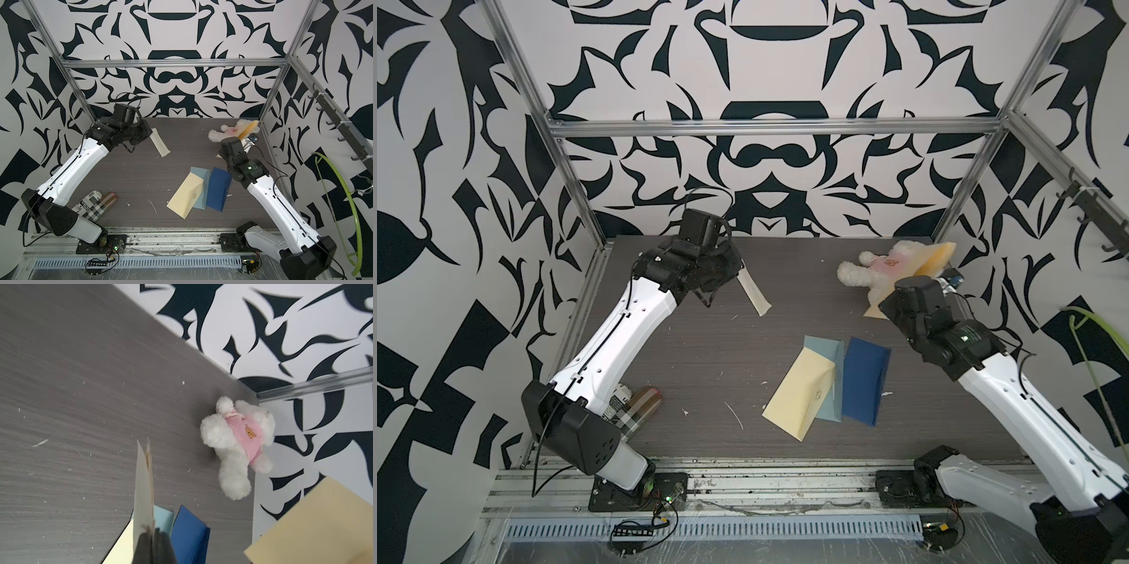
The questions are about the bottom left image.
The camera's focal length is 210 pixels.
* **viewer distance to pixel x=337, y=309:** 52 centimeters
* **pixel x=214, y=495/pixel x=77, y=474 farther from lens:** pixel x=214, y=495
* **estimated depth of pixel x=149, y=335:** 48 centimeters
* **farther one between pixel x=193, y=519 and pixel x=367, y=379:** pixel x=367, y=379
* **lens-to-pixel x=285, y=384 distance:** 82 centimeters
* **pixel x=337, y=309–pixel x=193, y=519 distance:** 55 centimeters
